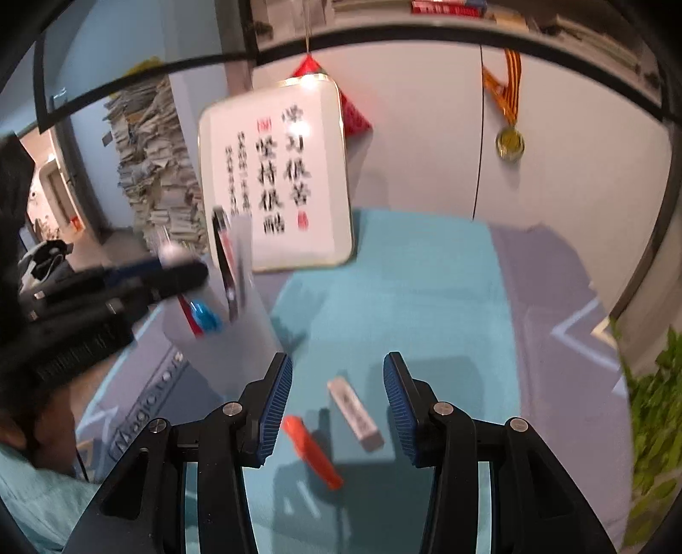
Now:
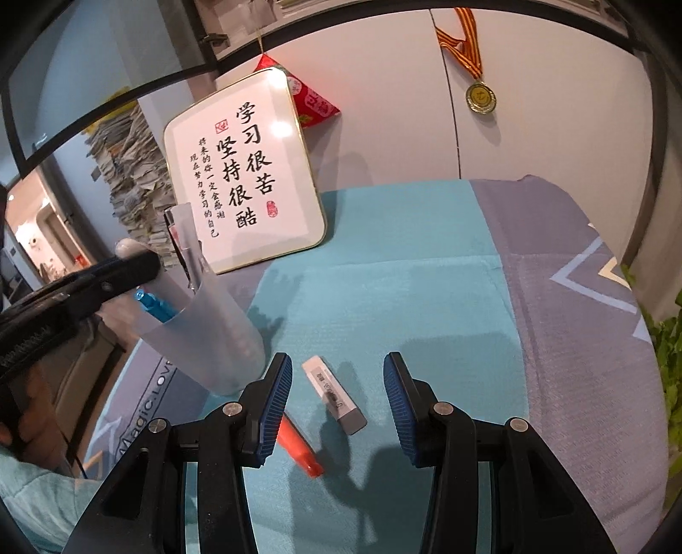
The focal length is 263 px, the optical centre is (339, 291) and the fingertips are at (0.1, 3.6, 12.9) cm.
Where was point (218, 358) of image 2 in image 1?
[248, 371]
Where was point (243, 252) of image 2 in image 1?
[265, 258]
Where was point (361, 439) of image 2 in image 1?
[379, 457]
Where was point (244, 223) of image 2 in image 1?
[271, 229]
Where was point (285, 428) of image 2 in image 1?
[303, 440]
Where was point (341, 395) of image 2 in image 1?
[363, 416]
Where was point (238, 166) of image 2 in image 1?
[275, 170]
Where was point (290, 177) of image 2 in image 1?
[326, 192]
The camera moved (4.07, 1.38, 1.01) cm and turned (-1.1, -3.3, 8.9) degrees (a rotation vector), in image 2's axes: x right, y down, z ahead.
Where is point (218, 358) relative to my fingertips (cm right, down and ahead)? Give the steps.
Match in image 1: (248, 371)
Lens distortion: too large to triangulate
Depth ≈ 17.0 cm
Right of the camera ≈ -8.6 cm
Down from the camera ≈ 4.8 cm
Offset = (right, down, depth) - fingertips = (-8.6, 4.8, 17.0) - (0.1, 3.6, 12.9) = (-8.7, 1.2, 4.1) cm
If I closed now, would that point be between the fingertips? no
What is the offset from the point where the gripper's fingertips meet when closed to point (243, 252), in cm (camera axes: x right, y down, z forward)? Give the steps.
Match in image 1: (265, 258)
Lens distortion: too large to triangulate
Depth ≈ 31.5 cm
Right of the camera ≈ -12.1 cm
Down from the camera ≈ -4.9 cm
Offset = (right, down, depth) - fingertips = (-12.1, -4.9, 31.5) - (0.1, 3.6, 12.9) = (-12.2, -8.5, 18.6) cm
If I closed now, would that point be between the fingertips? no
